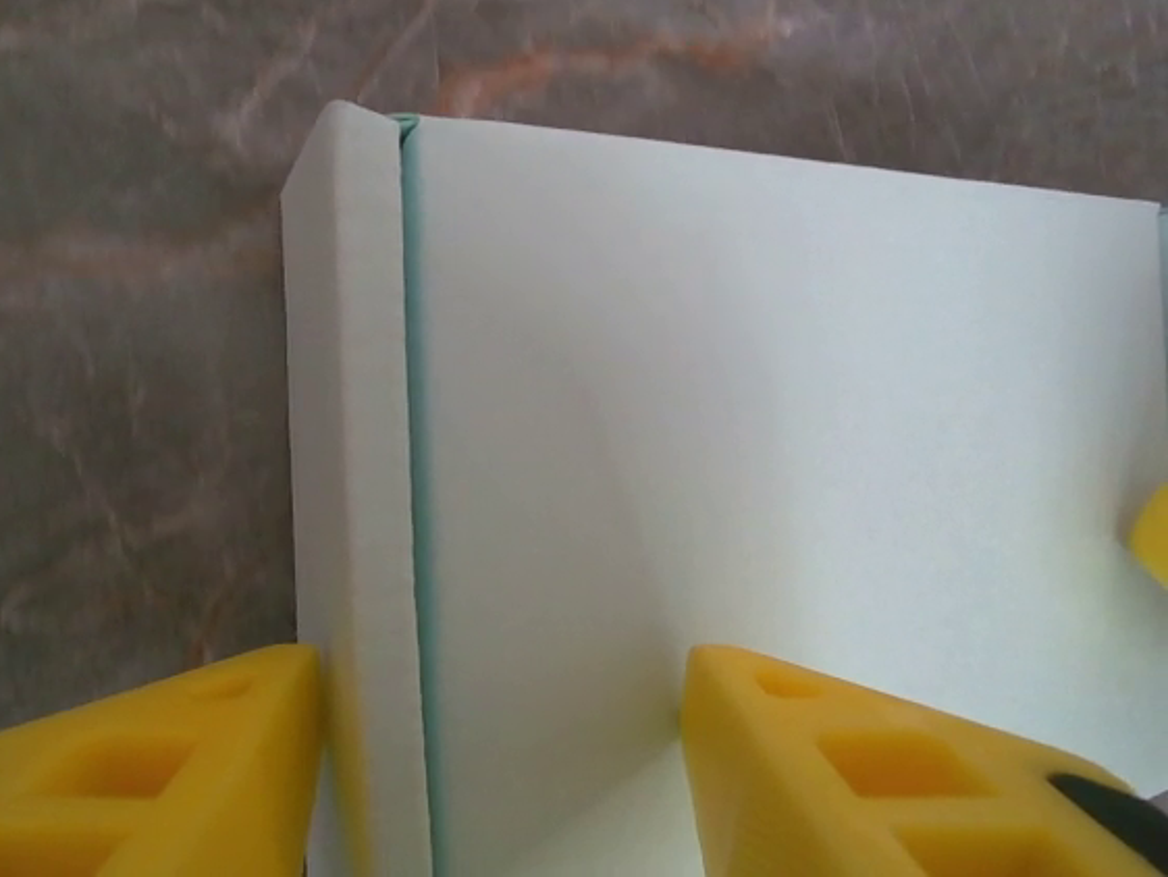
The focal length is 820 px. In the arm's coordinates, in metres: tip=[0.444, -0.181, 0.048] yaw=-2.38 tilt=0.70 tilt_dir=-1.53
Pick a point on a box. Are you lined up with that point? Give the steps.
Box: pixel (732, 420)
Where the gripper would land if it went straight down: (503, 682)
Error right in the picture: about 0.030 m
Error up in the picture: about 0.030 m
Picture right, in the arm's axes = (cos(yaw), sin(yaw)) = (cos(-2.38), sin(-2.38)) = (-0.724, -0.690)
Picture up, in the arm's axes = (-sin(yaw), cos(yaw)) = (0.690, -0.724)
Move = error right * picture right + error up * picture up = 0.030 * (-0.724, -0.690) + 0.030 * (0.690, -0.724) = (-0.001, -0.042) m
Target = tip + move = (0.444, -0.181) + (-0.001, -0.042) = (0.443, -0.223) m
Distance to move = sqrt((-0.001)^2 + (-0.042)^2) = 0.042 m
Lined up (within 0.02 m)? 0.042 >= 0.02, so no
